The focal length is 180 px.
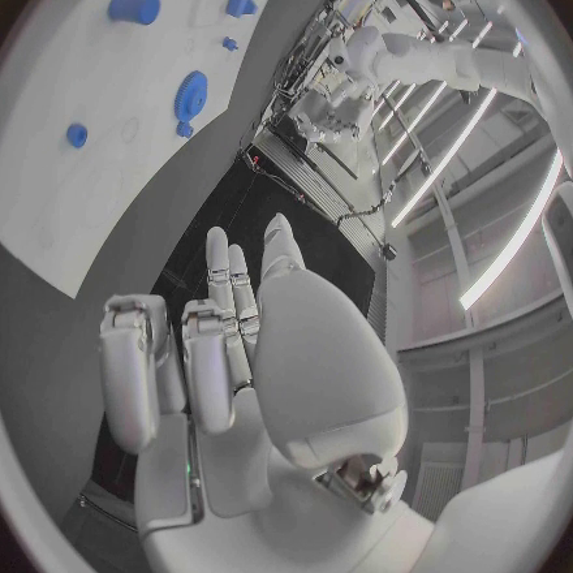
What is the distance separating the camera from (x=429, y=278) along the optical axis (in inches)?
93.31

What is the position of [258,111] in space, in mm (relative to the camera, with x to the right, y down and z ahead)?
(-113, -564, 564)

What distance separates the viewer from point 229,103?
0.307m

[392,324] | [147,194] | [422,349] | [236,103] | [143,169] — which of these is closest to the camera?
[143,169]

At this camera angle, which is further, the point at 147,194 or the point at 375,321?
the point at 375,321

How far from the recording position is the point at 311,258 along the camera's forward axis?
1.185 meters

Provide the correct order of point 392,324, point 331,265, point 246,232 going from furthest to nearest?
point 392,324 > point 331,265 > point 246,232

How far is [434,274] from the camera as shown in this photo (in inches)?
90.52

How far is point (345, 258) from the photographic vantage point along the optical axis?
1.355 m

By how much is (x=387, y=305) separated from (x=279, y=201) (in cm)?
159.9

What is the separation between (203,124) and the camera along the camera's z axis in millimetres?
262

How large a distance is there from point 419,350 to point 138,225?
235.7cm

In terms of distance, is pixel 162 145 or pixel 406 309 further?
pixel 406 309

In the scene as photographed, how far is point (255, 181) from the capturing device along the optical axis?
3.423 ft

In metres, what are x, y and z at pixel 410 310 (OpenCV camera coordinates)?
(1.838, 0.296, 2.208)

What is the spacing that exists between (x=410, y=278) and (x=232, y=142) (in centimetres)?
294.8

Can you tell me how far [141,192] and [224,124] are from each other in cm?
28.3

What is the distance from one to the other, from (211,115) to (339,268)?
1192 mm

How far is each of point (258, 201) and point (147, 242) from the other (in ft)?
2.731

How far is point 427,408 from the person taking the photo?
1.690 m

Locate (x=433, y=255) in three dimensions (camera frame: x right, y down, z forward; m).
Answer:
(2.527, -0.407, 2.385)

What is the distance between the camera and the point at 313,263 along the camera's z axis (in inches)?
46.39

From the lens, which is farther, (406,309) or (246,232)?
(406,309)
